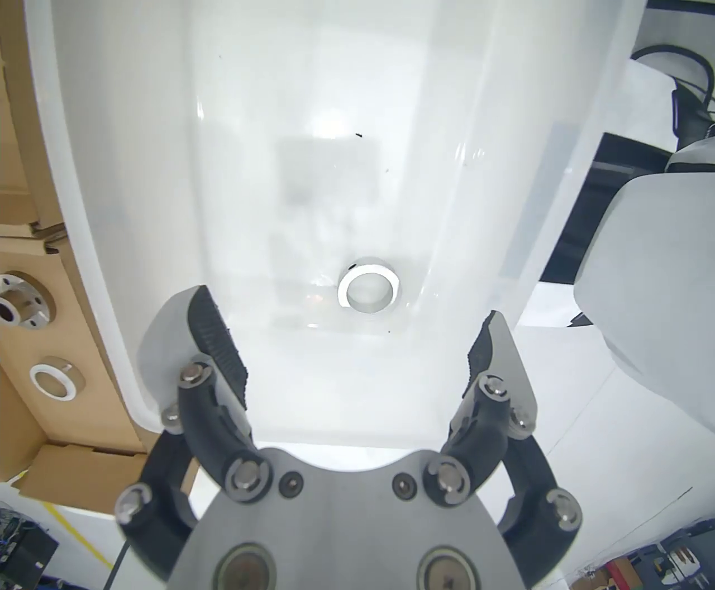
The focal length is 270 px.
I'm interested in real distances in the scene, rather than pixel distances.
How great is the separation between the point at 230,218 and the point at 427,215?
14.1cm

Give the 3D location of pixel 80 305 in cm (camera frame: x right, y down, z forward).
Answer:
(-16.0, 0.4, 15.0)

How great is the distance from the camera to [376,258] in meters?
0.204

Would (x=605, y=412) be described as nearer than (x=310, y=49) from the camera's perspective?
No

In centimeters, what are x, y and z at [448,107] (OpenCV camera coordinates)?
(6.2, -11.9, 16.1)

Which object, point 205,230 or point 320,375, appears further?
point 320,375

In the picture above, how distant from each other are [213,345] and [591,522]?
3.797 metres

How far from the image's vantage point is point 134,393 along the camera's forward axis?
0.463 feet

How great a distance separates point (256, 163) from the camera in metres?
0.173

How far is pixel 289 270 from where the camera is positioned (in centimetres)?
20.8

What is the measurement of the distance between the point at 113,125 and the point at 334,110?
5.57 inches

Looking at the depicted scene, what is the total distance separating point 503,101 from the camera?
0.524 ft

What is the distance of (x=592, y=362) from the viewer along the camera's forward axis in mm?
1246

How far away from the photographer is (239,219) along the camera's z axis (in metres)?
0.189

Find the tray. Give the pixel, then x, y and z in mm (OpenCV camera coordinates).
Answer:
[99, 223], at (-159, -48, 161)

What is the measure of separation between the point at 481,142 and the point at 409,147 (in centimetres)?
4.8

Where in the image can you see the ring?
(368, 263)

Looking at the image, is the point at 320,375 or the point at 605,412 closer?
the point at 320,375

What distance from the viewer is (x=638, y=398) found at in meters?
1.415
